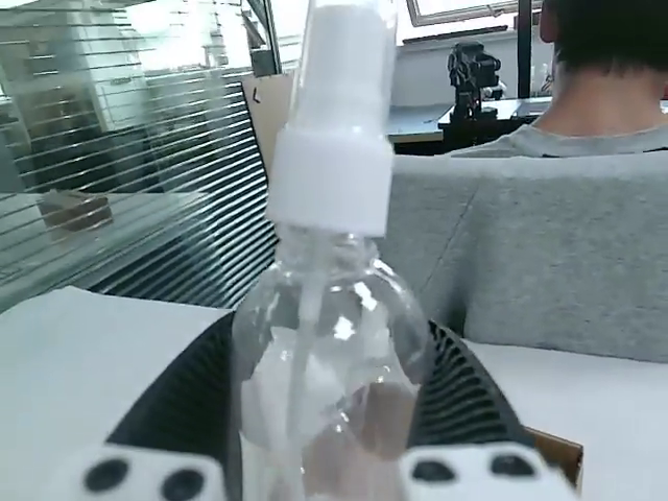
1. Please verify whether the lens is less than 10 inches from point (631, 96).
no
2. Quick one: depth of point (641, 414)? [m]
0.401
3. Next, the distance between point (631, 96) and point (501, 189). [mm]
169
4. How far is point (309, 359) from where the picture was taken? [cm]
9.6
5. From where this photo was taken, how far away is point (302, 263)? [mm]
96
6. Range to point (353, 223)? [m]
0.093
